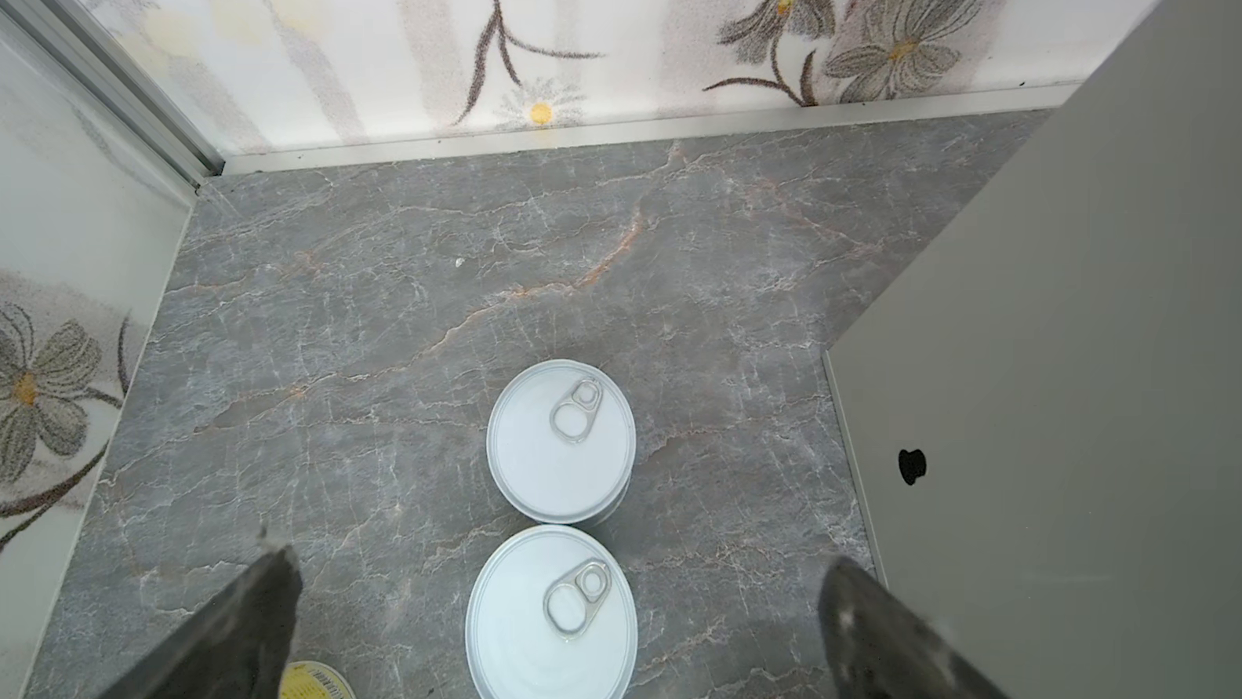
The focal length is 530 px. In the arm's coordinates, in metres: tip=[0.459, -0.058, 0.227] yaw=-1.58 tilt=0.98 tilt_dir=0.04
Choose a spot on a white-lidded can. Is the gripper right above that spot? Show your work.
White-lidded can: pixel (550, 617)
Going straight down, the gripper lands at: (580, 586)
Offset right in the picture ≈ -0.014 m
Offset up in the picture ≈ -0.011 m
Picture right, in the arm's axes = (cos(yaw), sin(yaw)) = (cos(-1.58), sin(-1.58)) = (-0.009, -1.000)
Picture up, in the arm's axes = (-sin(yaw), cos(yaw)) = (1.000, -0.009)
Move = offset right * picture right + offset up * picture up = -0.014 * (-0.009, -1.000) + (-0.011) * (1.000, -0.009) = (-0.011, 0.014) m
Goal = tip + move = (0.459, -0.058) + (-0.011, 0.014) = (0.448, -0.044) m
Length of the move = sqrt((-0.011)^2 + 0.014^2) = 0.018 m
Lined up (within 0.02 m)? 0.018 < 0.02, so yes
